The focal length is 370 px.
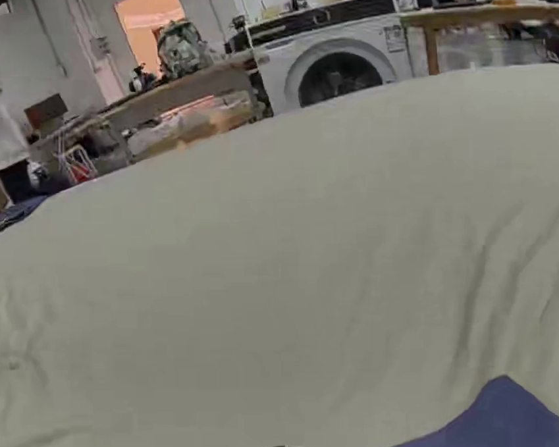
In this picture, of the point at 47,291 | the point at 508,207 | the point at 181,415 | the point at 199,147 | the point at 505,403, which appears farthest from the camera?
the point at 199,147

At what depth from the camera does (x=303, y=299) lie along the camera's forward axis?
341 millimetres

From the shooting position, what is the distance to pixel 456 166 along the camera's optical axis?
0.47m

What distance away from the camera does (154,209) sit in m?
0.69

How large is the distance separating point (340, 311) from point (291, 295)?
0.06 metres

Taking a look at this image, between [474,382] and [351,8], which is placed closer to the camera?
[474,382]

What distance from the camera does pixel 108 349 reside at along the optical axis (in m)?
0.36

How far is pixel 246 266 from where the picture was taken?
0.42 meters

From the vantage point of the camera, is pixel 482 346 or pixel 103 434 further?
pixel 103 434

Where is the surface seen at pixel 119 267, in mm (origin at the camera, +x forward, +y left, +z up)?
(524, 239, -60)

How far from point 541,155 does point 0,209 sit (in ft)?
17.91

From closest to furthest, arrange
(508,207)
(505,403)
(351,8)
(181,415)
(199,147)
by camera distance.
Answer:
1. (505,403)
2. (181,415)
3. (508,207)
4. (199,147)
5. (351,8)

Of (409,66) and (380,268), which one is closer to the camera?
(380,268)

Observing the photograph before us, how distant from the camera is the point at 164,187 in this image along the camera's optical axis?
2.596ft

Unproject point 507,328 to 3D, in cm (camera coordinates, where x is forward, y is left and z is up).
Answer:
(23.5, -16.9, -7.2)

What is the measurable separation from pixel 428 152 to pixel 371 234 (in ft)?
0.73

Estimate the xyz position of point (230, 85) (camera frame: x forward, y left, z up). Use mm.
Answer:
(1662, 224, 639)

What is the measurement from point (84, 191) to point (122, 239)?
0.58 metres

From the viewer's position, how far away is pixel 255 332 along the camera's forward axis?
0.32 metres

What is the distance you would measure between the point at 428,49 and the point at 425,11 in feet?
0.56

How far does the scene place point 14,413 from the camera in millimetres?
313

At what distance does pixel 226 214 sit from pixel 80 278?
0.26 m

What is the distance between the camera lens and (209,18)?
565.5cm
